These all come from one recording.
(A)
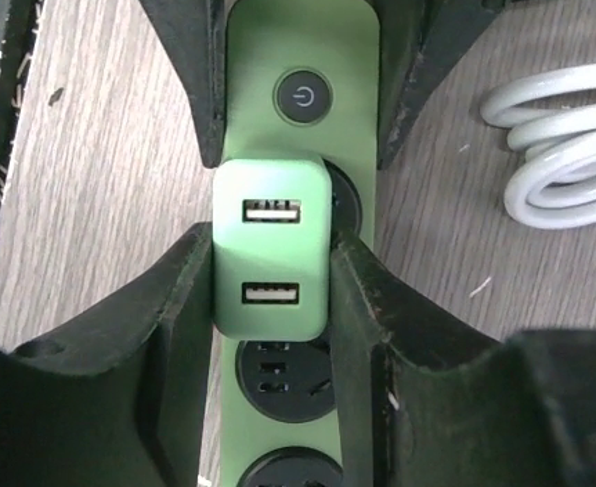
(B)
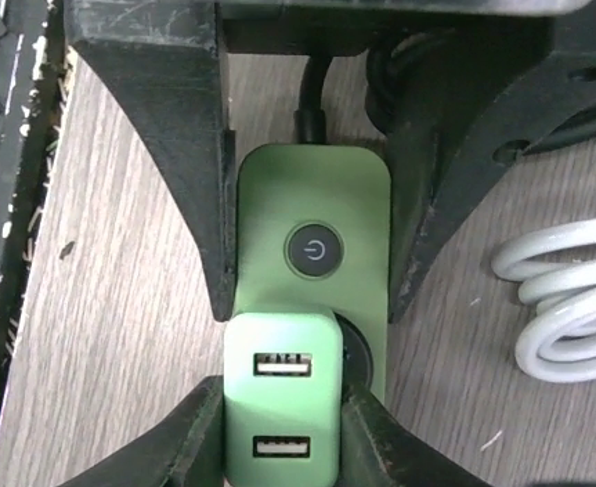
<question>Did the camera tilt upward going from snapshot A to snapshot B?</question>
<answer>yes</answer>
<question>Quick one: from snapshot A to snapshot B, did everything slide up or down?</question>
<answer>down</answer>
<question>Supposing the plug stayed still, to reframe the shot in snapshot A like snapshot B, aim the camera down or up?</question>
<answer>up</answer>
